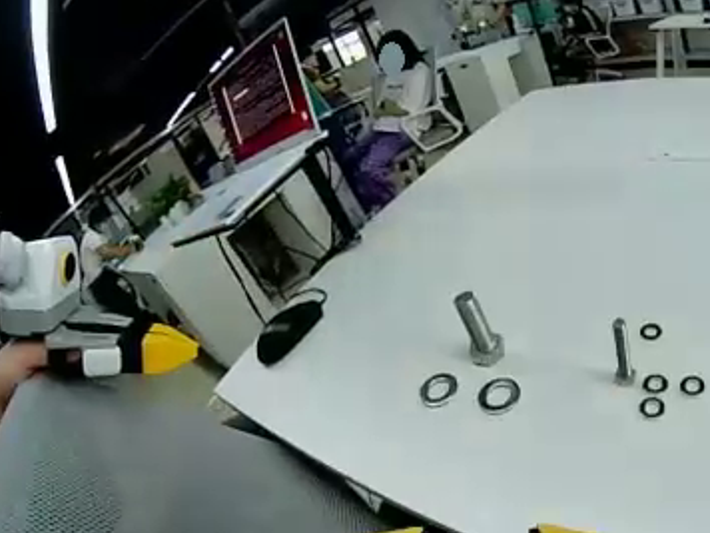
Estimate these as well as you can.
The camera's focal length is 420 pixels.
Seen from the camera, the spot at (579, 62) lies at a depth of 141.4 inches.
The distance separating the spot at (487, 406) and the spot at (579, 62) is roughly 177.9 inches.
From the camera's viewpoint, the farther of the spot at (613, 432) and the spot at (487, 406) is the spot at (487, 406).
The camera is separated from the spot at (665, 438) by 8.0 inches.
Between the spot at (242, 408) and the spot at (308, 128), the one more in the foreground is the spot at (242, 408).
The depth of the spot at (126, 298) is 148.7 inches.
